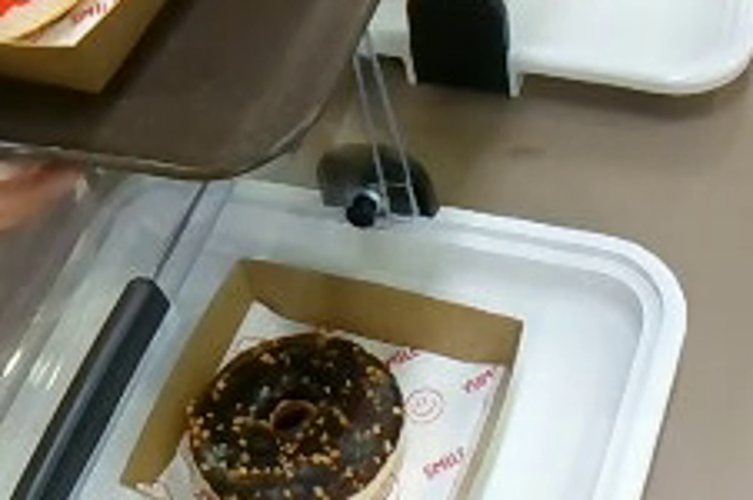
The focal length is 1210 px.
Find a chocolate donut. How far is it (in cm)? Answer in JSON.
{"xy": [294, 431], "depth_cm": 51.1}
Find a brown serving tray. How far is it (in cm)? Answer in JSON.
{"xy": [238, 68], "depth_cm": 39.4}
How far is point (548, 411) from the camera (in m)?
0.513
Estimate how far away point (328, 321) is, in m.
0.560
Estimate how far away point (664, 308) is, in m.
0.508
